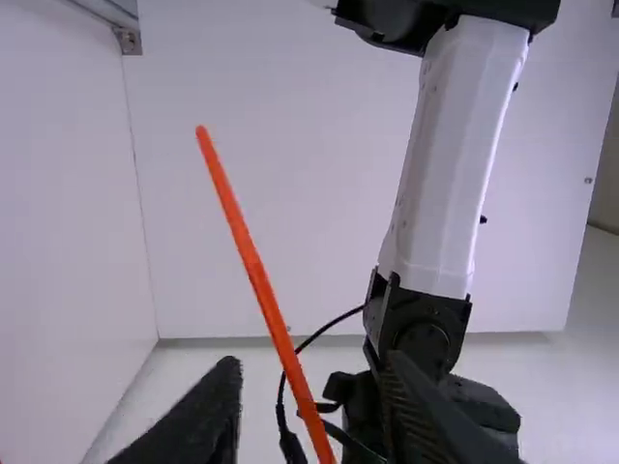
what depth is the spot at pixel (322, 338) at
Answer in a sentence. That's 93.6 centimetres.
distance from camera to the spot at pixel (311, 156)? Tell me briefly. 78.1 centimetres or so.
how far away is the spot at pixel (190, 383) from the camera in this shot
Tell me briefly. Looks like 78.2 centimetres.
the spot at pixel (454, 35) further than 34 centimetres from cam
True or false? false
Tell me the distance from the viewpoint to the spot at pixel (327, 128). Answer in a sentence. It's 76.5 centimetres away.
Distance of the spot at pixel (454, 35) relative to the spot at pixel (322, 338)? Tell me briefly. Straight line: 79.6 centimetres.
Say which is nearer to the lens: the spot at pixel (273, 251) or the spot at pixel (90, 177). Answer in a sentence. It looks like the spot at pixel (90, 177) is nearer.
